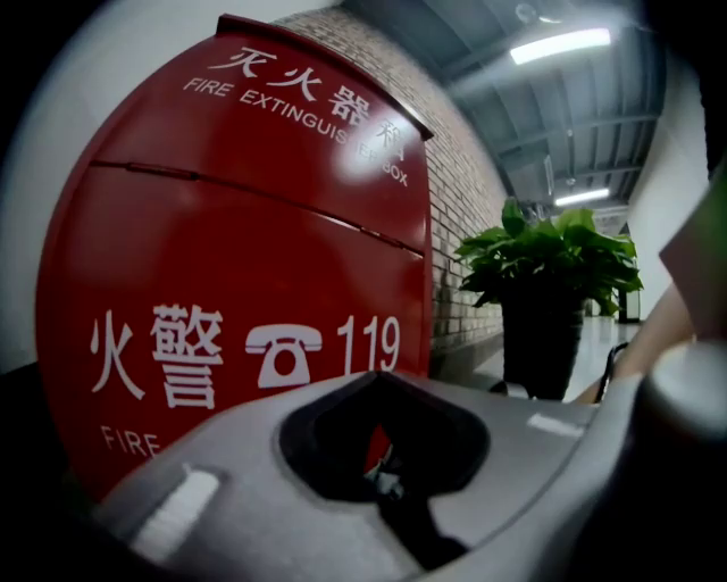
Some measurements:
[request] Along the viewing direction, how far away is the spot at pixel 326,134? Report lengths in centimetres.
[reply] About 11.4 centimetres from the camera.
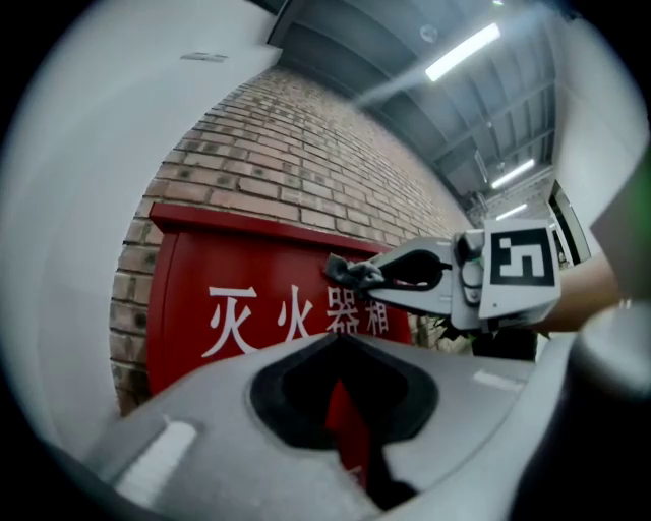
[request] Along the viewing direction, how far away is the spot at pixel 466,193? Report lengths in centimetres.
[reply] About 251.1 centimetres from the camera.
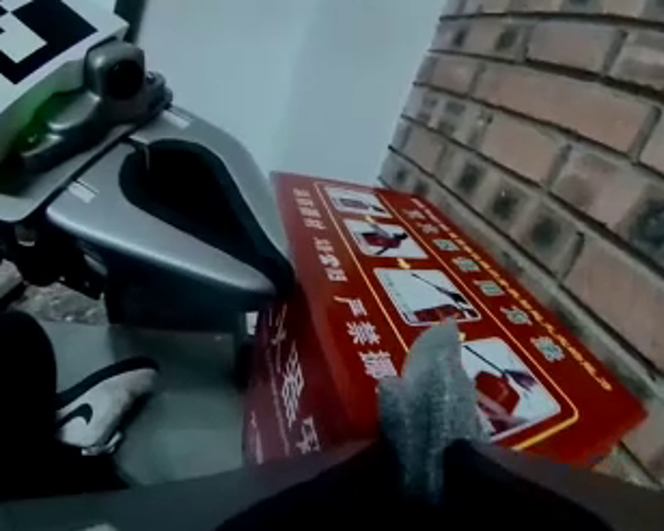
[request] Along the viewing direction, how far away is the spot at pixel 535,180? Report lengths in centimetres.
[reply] About 26.6 centimetres from the camera.
